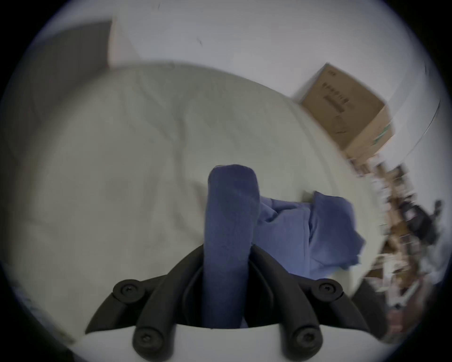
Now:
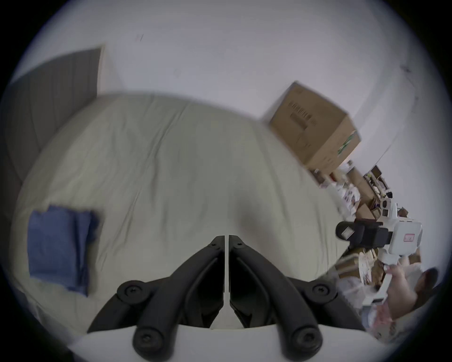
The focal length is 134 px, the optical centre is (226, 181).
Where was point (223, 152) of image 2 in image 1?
[265, 125]
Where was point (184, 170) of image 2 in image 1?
[221, 142]
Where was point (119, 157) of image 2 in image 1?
[130, 123]
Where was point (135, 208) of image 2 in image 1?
[149, 195]
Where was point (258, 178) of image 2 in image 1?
[306, 159]
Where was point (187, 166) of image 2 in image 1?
[225, 136]
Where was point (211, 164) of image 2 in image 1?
[255, 137]
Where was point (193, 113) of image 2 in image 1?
[223, 82]
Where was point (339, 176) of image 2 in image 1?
[370, 168]
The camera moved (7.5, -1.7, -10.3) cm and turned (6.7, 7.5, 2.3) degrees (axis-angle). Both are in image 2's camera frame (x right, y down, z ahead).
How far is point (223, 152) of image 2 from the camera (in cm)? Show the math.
Same point in image 1: (265, 125)
Lens distortion: too large to triangulate
Depth by eye ≈ 51.5 cm
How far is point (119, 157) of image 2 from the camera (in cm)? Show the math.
Same point in image 1: (130, 123)
Lens distortion: too large to triangulate
Depth by eye ≈ 30.9 cm
